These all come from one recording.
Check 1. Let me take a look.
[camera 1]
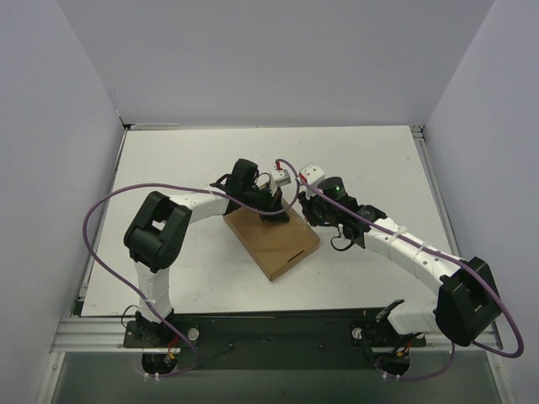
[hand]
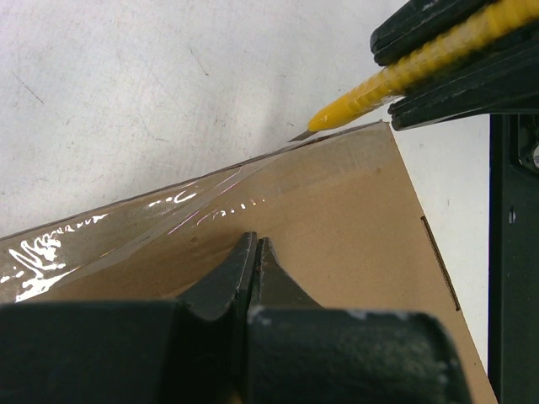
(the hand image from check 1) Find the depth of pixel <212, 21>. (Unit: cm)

roughly 23.2 cm

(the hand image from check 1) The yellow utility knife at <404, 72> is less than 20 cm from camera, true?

yes

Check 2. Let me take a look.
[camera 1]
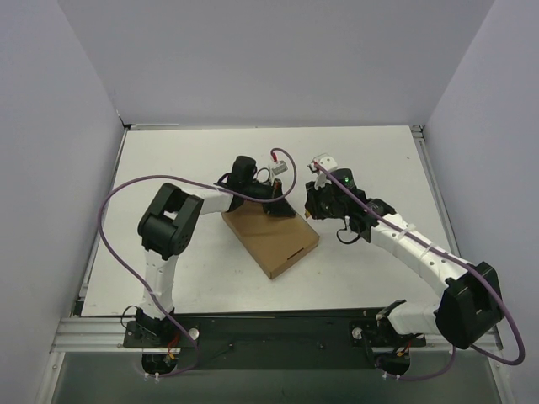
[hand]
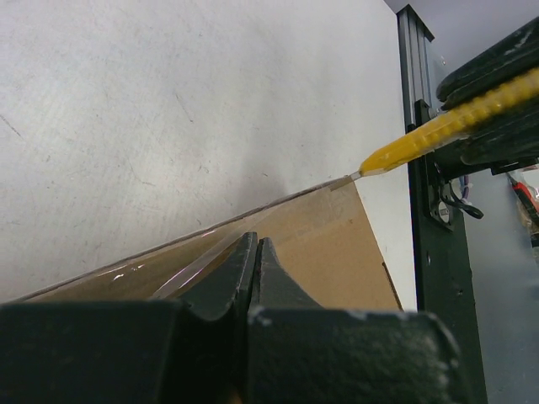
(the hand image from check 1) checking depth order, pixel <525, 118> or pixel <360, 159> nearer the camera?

pixel <360, 159>

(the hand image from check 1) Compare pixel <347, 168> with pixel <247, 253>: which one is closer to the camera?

pixel <247, 253>

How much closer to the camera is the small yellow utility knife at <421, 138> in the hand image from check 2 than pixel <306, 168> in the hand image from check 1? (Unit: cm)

5.6 cm

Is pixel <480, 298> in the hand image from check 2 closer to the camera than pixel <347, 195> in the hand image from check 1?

no

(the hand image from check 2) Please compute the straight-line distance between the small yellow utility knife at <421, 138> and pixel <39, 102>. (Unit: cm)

roughly 18.6 cm

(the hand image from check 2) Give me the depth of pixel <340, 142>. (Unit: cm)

roughly 33.6 cm

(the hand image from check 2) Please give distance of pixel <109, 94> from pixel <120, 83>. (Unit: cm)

roughly 1.1 cm

